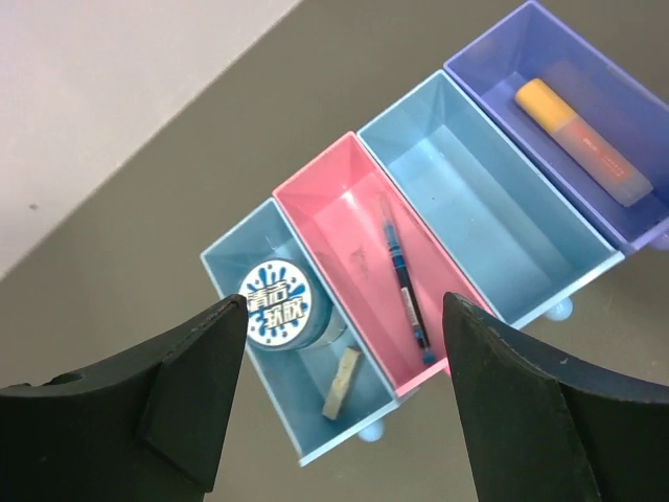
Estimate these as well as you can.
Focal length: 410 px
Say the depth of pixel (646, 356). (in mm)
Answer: Approximately 268 mm.
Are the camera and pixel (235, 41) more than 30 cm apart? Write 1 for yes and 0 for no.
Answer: 1
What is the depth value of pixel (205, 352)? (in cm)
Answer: Approximately 10.7 cm.
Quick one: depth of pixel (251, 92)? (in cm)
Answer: Approximately 41.9 cm.
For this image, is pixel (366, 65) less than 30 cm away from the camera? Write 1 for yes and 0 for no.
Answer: 0
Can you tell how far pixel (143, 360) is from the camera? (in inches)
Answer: Approximately 3.4 in.
